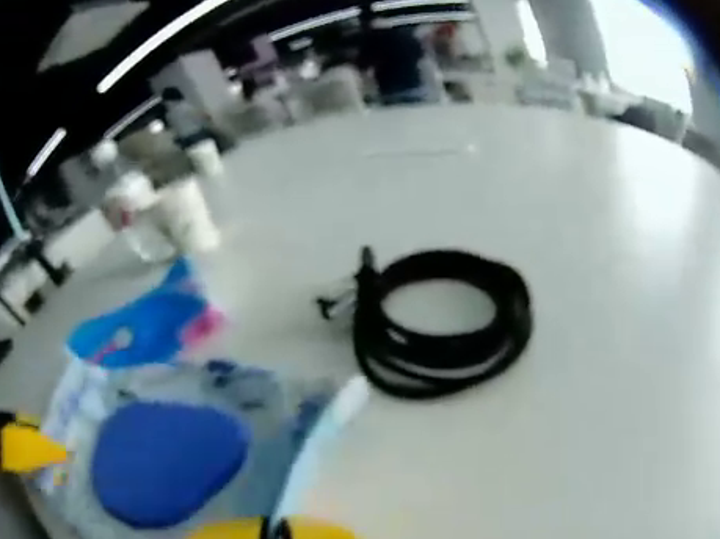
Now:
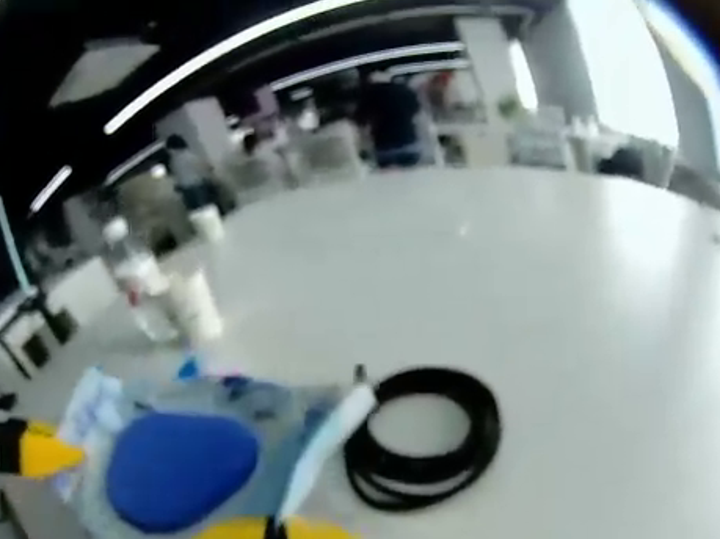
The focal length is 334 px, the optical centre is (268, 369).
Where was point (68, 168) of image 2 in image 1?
[62, 131]
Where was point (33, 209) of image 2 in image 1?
[29, 173]
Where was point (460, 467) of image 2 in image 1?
[489, 348]
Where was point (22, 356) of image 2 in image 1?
[25, 315]
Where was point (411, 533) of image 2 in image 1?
[441, 424]
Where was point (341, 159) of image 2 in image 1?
[343, 102]
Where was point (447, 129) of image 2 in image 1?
[453, 76]
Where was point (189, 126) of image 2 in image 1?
[184, 78]
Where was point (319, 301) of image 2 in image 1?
[321, 207]
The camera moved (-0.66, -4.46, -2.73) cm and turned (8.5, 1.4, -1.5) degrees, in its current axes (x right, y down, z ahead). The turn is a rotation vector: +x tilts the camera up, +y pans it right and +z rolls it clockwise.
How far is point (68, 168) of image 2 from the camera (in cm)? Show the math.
Same point in image 1: (62, 131)
Lens distortion: too large to triangulate
Depth ≈ 356.7 cm
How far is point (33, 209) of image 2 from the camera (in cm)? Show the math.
Same point in image 1: (29, 173)
Lens distortion: too large to triangulate
Depth ≈ 360.7 cm
